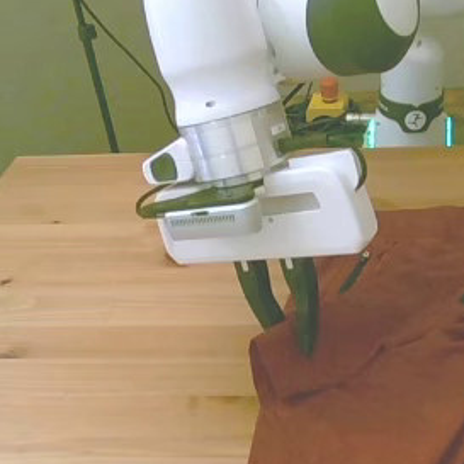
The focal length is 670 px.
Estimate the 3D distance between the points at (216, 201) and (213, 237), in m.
0.034
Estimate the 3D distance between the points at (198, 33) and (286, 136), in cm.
10.7
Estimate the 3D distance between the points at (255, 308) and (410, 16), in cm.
28.1
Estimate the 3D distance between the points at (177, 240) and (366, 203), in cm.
18.3
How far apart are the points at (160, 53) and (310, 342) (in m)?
0.272
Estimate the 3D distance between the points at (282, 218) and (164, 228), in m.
0.127
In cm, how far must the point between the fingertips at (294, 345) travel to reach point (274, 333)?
2.1
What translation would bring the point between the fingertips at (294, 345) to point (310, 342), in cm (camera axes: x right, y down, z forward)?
1.4, -0.7, -2.0
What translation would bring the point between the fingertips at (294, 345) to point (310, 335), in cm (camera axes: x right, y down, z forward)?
1.4, -1.3, -2.1
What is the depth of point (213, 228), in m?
0.581
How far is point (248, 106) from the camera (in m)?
0.514
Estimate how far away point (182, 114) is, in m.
0.526
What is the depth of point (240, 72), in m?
0.511
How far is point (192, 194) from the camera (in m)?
0.571
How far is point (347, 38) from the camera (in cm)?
50.2
